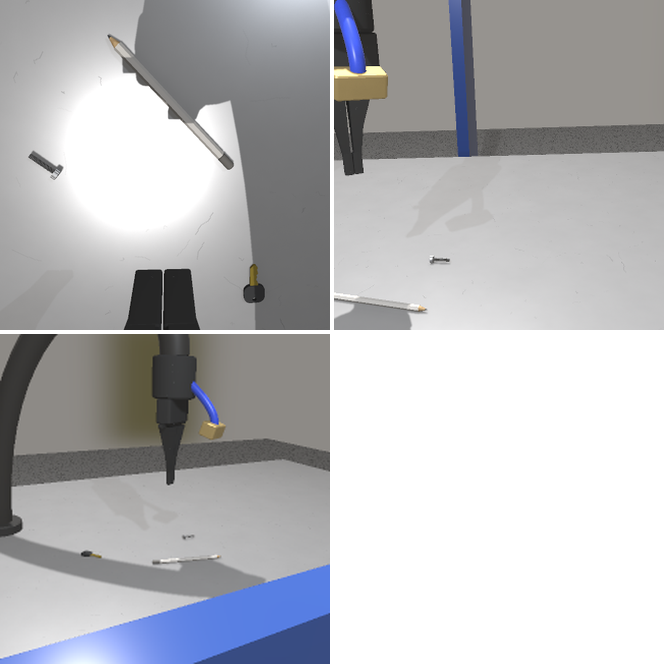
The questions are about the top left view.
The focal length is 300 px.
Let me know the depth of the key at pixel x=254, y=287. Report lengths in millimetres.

272

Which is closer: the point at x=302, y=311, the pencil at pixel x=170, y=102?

pencil at pixel x=170, y=102

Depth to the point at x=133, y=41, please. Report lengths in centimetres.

21.3

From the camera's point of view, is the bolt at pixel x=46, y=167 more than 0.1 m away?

yep

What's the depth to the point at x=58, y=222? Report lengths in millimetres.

255

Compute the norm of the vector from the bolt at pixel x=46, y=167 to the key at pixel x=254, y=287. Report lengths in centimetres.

21.0

